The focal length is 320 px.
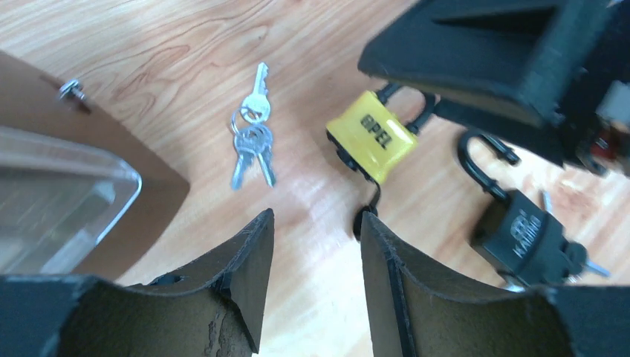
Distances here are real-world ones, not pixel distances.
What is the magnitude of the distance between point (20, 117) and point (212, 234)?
0.118 metres

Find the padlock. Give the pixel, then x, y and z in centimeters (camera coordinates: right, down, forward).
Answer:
[371, 138], at (3.0, -2.5, 19.1)

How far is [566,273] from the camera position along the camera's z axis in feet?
0.777

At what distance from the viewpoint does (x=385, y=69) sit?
0.407 feet

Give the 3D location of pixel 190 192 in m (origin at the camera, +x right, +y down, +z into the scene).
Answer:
(-0.079, 0.007, 0.194)

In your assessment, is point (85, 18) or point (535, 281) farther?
point (535, 281)

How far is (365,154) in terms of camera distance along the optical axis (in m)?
0.192

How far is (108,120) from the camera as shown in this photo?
170 millimetres

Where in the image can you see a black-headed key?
(358, 220)

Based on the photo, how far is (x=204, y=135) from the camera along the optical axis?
0.198 meters

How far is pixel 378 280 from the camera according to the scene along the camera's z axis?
0.106 meters

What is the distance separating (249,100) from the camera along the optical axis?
204mm

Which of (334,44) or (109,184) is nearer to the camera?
(109,184)

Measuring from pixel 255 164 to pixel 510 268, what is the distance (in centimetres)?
18.8

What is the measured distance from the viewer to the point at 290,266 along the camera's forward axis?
0.679 feet

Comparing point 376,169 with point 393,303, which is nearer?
point 393,303

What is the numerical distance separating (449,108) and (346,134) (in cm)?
6.2

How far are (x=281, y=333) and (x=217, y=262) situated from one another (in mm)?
137

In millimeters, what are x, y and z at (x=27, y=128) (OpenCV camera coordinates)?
(-81, -15, 88)
